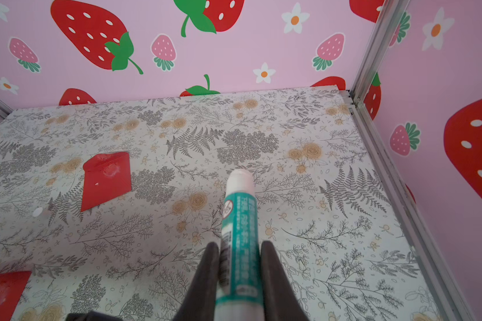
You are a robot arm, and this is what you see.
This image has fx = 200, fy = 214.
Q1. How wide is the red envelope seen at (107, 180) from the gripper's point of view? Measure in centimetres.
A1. approx. 11.3 cm

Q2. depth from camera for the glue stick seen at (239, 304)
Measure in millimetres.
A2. approx. 69 mm

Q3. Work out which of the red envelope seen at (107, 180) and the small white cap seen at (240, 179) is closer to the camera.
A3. the small white cap

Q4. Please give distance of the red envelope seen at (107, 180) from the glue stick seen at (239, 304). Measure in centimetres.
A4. approx. 48.6 cm

